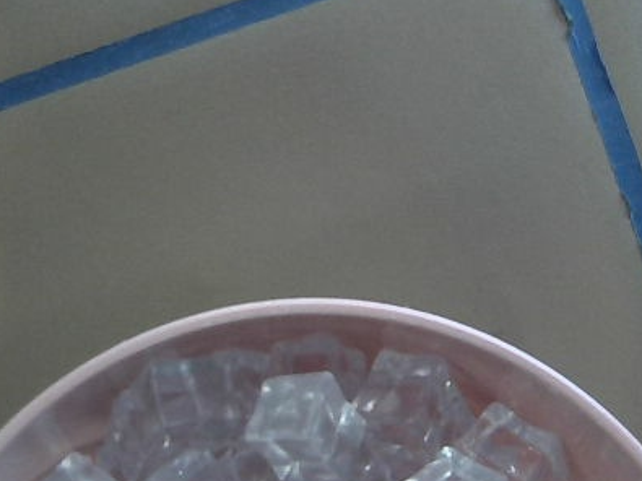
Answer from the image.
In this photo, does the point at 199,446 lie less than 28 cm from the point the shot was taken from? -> Yes
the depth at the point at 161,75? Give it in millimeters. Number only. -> 272
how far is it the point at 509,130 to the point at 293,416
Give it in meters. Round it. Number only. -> 0.14
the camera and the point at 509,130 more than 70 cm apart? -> No
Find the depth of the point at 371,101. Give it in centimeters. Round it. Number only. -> 27
